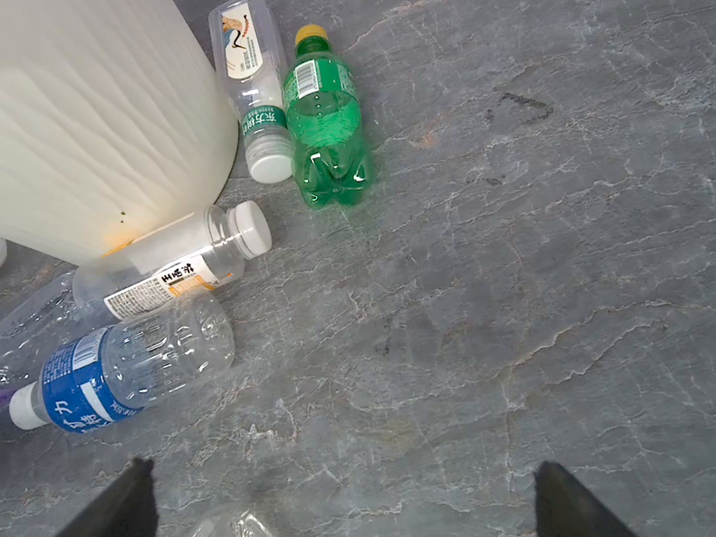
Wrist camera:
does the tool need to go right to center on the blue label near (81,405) No.
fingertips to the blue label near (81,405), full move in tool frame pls Left: 6.8 inches, down: 5.6 inches, forward: 6.2 inches.
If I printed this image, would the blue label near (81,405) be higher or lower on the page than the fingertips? Higher.
